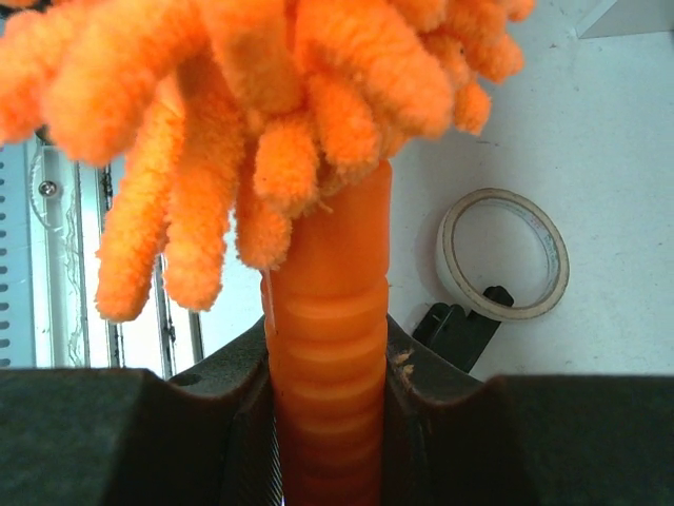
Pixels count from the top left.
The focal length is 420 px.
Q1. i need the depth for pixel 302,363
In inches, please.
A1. Roughly 3.1in from the viewpoint.

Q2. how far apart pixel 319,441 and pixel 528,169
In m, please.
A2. It's about 0.287m.

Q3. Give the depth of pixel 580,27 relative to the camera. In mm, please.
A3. Around 332mm.

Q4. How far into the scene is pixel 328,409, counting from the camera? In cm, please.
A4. 8.1cm, roughly.

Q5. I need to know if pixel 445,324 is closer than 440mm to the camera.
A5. Yes.

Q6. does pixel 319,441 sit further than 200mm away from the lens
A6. No.

